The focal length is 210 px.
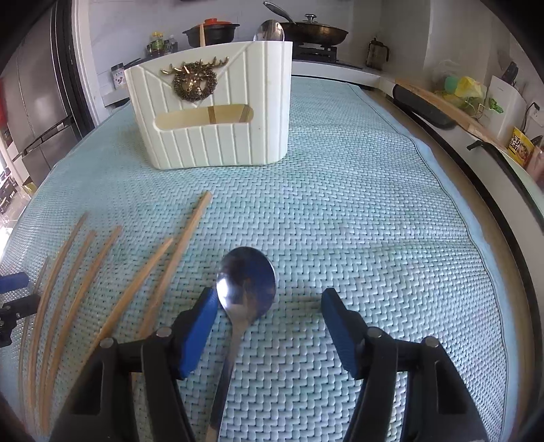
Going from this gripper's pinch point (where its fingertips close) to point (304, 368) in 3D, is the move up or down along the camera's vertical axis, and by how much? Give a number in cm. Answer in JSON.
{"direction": "down", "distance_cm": 3.7}

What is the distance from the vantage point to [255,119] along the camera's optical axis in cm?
16.2

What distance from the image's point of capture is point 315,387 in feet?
0.297

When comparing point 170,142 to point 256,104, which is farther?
point 170,142

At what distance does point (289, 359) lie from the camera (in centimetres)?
10.2

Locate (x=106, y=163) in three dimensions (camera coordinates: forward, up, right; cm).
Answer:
(23.6, 11.1, -25.1)

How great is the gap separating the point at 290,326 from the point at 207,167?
176 millimetres

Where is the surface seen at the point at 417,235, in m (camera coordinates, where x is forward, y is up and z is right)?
(0.155, 0.000, 0.136)

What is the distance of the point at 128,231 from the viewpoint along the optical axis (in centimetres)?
15.4

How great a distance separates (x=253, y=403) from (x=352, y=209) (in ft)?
0.532

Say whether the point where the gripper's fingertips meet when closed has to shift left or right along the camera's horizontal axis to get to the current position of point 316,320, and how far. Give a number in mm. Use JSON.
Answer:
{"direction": "right", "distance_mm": 27}

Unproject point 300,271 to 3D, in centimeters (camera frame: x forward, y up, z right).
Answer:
(13.5, -2.4, 2.1)

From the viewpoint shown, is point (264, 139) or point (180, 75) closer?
point (180, 75)

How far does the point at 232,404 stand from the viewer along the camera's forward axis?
8.5cm

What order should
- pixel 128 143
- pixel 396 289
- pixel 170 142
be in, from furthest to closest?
pixel 128 143 > pixel 170 142 > pixel 396 289

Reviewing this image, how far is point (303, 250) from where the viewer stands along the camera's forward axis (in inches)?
5.81

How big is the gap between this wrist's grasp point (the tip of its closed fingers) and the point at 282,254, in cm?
2.9

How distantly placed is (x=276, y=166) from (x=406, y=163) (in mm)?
183

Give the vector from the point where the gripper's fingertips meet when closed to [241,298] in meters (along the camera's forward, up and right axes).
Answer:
(-0.016, 0.001, -0.016)

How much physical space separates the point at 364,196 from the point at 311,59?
71.8cm

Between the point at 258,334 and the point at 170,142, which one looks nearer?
the point at 258,334

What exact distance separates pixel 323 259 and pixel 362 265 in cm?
2.9

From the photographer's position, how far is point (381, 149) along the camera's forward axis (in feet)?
0.788

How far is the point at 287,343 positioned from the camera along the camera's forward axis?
0.352ft

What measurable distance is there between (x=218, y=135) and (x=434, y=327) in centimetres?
24.2

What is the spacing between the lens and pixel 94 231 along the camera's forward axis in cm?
15.5

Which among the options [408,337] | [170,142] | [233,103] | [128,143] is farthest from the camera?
[128,143]
